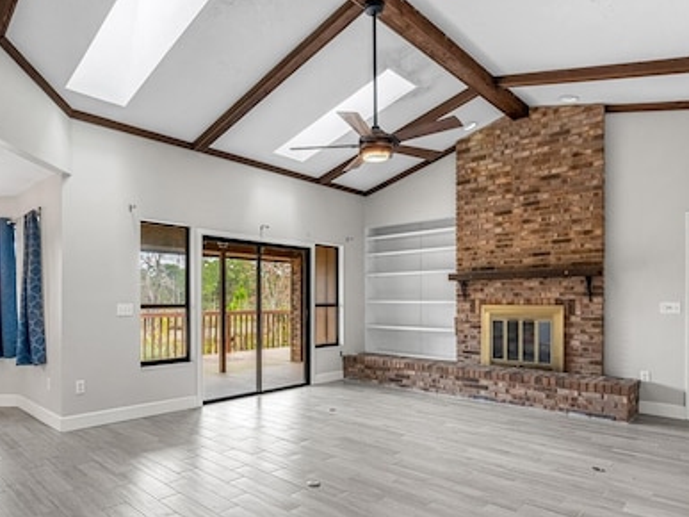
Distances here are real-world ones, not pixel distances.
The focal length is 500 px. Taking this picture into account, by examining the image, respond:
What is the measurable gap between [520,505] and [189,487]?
86.0 inches

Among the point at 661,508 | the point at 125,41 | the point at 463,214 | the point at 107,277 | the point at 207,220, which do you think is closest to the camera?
the point at 661,508

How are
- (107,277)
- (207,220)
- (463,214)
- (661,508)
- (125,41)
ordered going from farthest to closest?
(463,214) → (207,220) → (107,277) → (125,41) → (661,508)

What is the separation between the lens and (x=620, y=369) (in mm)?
6038

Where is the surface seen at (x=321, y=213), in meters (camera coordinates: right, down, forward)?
(-0.39, -0.68, 7.80)

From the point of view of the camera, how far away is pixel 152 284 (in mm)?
5526

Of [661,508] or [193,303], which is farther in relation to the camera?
[193,303]

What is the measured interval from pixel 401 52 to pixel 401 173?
127 inches

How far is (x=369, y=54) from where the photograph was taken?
497 cm

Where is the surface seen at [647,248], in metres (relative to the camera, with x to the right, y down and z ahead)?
(3.39, -0.08, 6.01)

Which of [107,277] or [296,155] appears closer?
[107,277]

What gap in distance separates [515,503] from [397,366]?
4122 millimetres

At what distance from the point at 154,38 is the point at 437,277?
5.20m

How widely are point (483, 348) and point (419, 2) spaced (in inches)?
173

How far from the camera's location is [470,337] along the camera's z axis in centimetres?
706

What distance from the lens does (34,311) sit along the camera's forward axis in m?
5.02

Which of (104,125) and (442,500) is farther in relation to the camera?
(104,125)

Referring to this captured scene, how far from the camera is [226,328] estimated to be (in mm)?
7657

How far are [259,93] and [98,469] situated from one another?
3748 mm

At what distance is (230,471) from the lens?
3582 mm

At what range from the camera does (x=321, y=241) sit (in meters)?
7.75

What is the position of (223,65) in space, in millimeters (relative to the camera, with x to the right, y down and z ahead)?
(-1122, -1736, 4612)

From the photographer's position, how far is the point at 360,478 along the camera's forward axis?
3513mm
